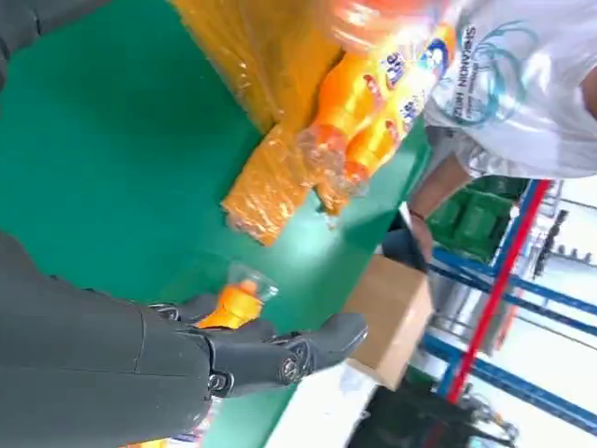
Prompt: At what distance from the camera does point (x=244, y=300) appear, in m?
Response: Roughly 0.440 m.

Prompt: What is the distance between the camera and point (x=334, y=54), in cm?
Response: Maybe 50.6 cm.

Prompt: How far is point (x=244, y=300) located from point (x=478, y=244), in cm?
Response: Around 223.3 cm.

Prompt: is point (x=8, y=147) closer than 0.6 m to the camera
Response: Yes

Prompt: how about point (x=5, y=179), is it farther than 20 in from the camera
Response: No

